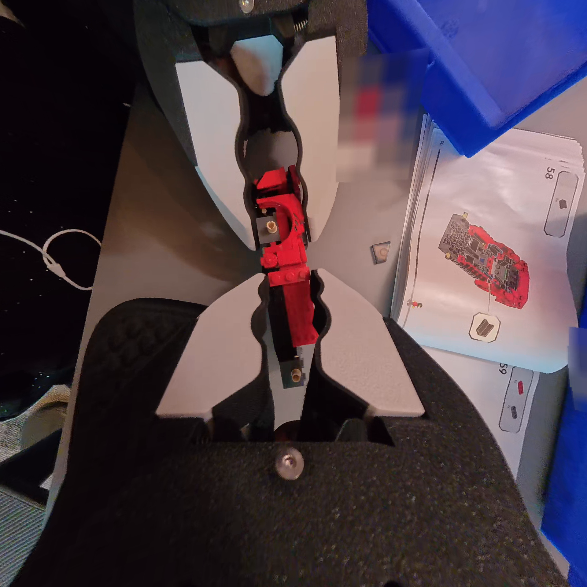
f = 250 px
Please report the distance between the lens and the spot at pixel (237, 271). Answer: roughly 21.0 cm
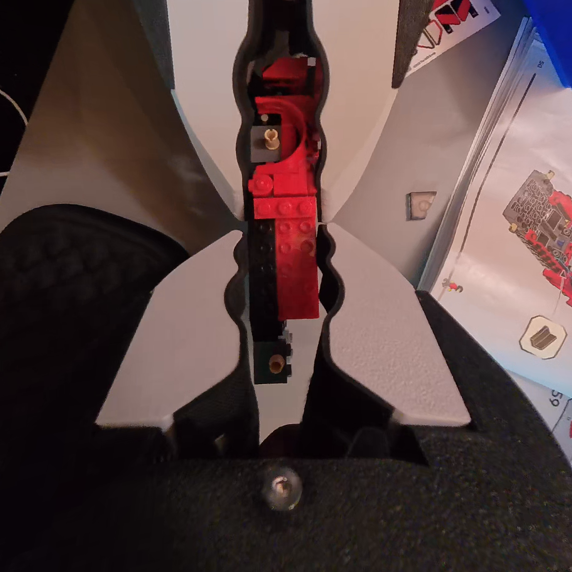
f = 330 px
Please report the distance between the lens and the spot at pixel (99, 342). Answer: roughly 8.0 cm
